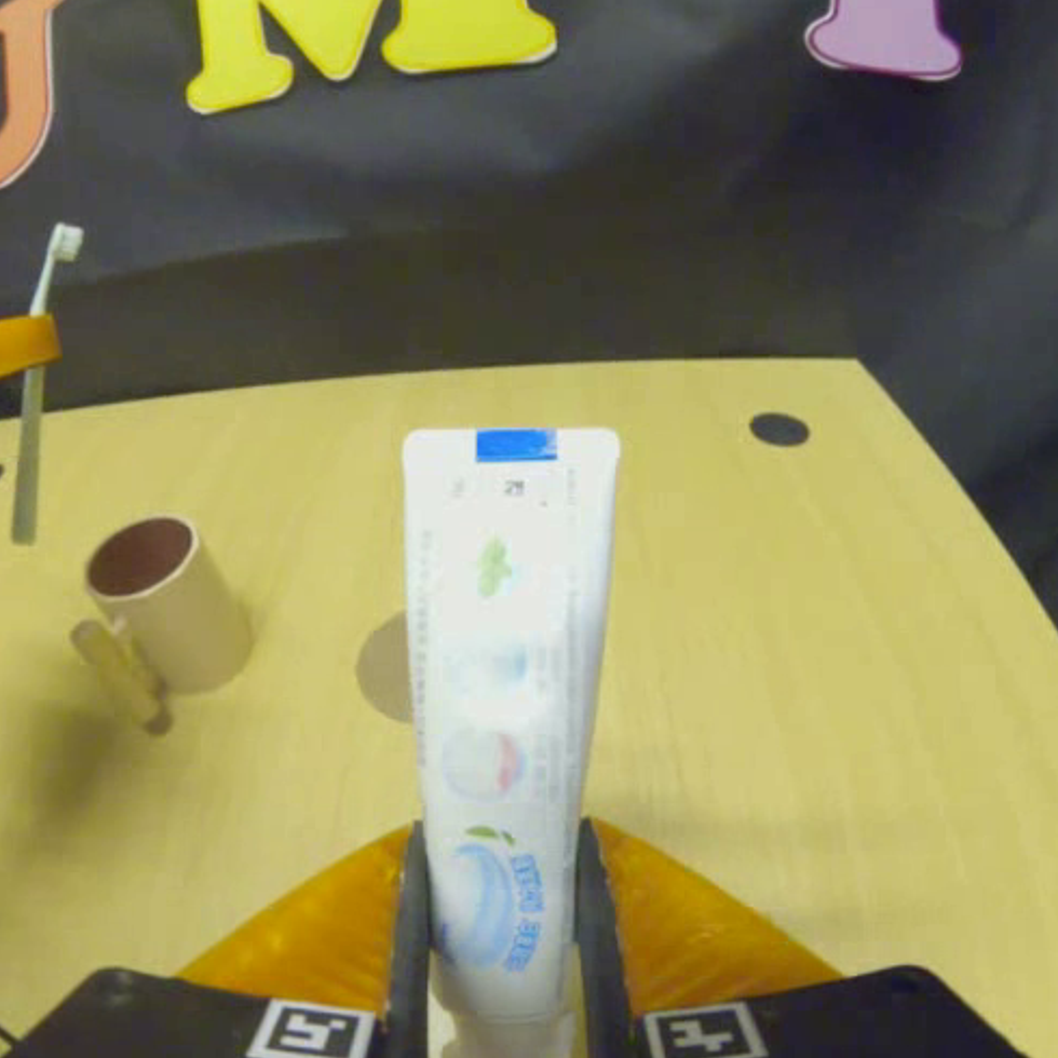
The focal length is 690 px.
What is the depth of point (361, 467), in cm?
57.9
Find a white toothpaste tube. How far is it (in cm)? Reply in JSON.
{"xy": [508, 597], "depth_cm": 10.1}
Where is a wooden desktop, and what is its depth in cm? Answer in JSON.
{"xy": [858, 704], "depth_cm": 34.7}
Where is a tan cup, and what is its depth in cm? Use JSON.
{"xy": [171, 603], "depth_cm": 34.1}
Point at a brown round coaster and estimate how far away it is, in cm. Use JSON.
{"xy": [383, 668], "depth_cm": 39.9}
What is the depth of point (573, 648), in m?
0.103
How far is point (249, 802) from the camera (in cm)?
32.5
